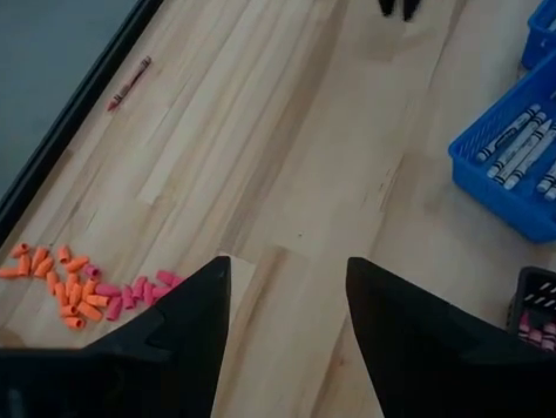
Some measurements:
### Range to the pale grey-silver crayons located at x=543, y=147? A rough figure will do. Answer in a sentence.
I'd say 34 centimetres.

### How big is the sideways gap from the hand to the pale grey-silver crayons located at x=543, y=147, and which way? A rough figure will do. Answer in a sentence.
That's 25 centimetres right.

